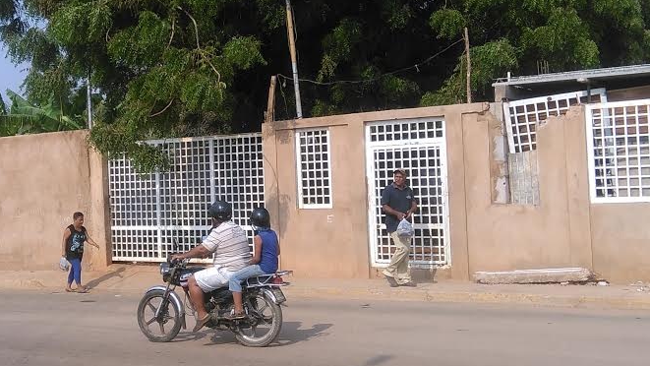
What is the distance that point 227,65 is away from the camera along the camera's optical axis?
15353mm

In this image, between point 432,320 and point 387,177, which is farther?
point 387,177

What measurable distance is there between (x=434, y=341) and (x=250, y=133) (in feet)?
26.2

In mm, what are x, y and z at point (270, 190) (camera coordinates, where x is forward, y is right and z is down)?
(16232, -983, 134)

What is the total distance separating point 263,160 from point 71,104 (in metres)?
9.84

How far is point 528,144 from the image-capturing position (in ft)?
48.3

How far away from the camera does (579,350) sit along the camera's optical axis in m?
9.17

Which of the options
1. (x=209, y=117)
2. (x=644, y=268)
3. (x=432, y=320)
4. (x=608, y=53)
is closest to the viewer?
(x=432, y=320)

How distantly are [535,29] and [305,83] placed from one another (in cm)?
474

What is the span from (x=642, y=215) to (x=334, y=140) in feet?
16.7

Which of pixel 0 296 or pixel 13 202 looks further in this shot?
pixel 13 202

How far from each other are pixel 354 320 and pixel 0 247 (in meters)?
11.2

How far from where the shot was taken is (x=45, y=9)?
1724 centimetres

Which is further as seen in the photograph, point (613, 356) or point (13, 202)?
point (13, 202)

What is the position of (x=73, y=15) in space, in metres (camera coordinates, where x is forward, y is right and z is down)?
(15.47, -4.46, -2.97)

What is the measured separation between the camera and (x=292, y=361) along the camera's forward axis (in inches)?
351

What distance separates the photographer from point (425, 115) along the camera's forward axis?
15.1 m

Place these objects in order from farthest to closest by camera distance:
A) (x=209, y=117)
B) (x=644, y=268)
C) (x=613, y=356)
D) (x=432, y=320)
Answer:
1. (x=209, y=117)
2. (x=644, y=268)
3. (x=432, y=320)
4. (x=613, y=356)

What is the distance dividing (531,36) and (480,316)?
7218mm

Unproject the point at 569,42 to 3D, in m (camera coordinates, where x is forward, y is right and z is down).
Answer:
(17.37, 4.60, -2.66)

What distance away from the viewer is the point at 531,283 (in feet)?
45.5

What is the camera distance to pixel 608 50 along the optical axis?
2091 cm

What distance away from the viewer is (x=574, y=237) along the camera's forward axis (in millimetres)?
14068
